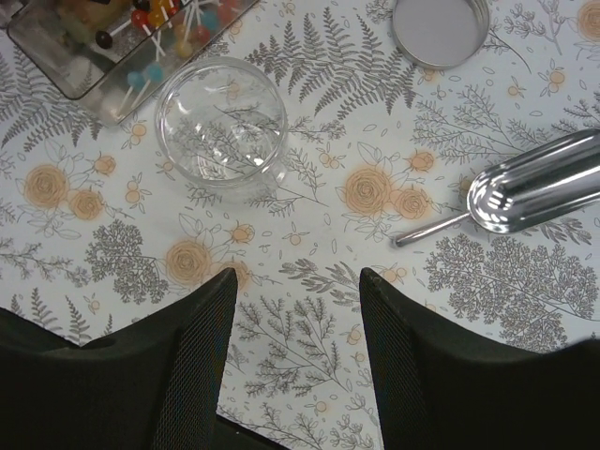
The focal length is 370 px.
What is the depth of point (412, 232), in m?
0.33
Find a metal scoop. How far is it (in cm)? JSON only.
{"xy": [548, 182], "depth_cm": 28.3}
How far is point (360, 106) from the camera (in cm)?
33.2
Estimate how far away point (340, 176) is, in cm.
32.9
